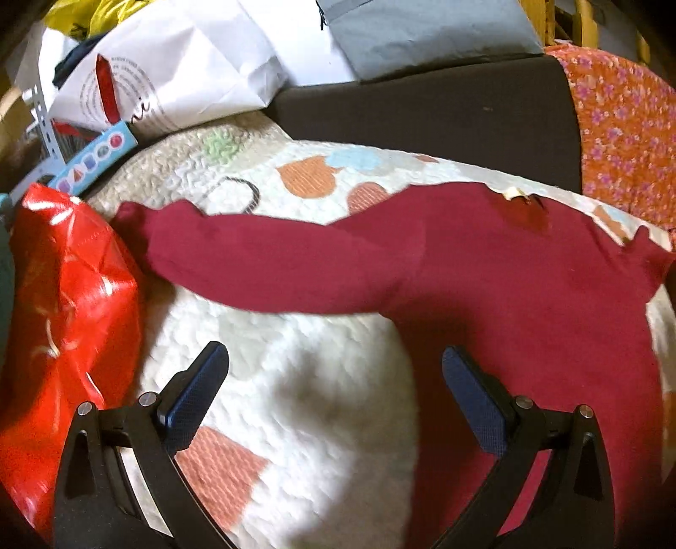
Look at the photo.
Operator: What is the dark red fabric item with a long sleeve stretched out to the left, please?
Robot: It is a long-sleeved top, laid out with one sleeve extended.
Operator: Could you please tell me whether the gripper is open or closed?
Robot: It is open.
Operator: Is pixel 427,187 nearer the camera than the cream quilted mat at 320,380, or is it the reverse?
Robot: cream quilted mat at 320,380
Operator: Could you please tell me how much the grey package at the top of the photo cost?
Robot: I'm sorry, but I can't tell its price from the photo.
Operator: Tell me the distance from the viewpoint to pixel 310,173. Give it in centimeters. Just the number.
Robot: 34.5
Operator: Is the dark cushion at 422,118 in front of pixel 493,336, as seen from the camera? (yes/no)
Robot: no
